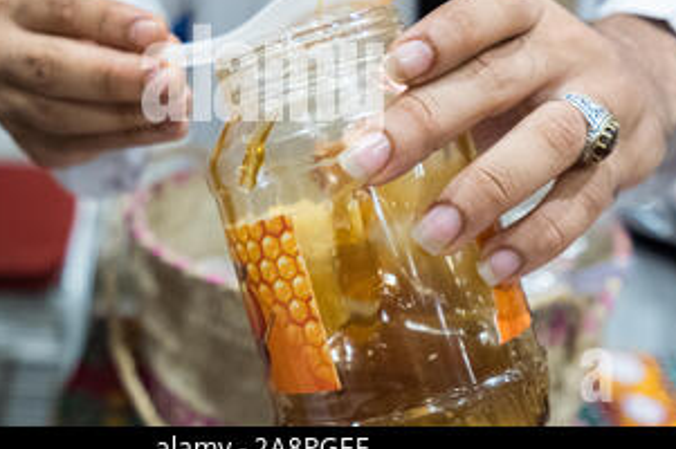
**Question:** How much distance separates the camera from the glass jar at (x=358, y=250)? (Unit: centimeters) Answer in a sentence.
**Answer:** Along the camera's viewing axis, the glass jar at (x=358, y=250) is 41.8 centimeters out.

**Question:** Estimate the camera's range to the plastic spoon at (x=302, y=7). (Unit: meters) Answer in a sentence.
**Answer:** Relative to the camera, the plastic spoon at (x=302, y=7) sits at a depth of 0.434 meters.

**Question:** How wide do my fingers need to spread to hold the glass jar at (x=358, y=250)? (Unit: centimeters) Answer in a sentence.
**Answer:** The physical width of the glass jar at (x=358, y=250) comes out to 8.8 centimeters.

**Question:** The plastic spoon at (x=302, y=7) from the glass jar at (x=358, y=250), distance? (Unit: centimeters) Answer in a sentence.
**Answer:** A straight line from the plastic spoon at (x=302, y=7) to the glass jar at (x=358, y=250) would be 8.4 centimeters long.

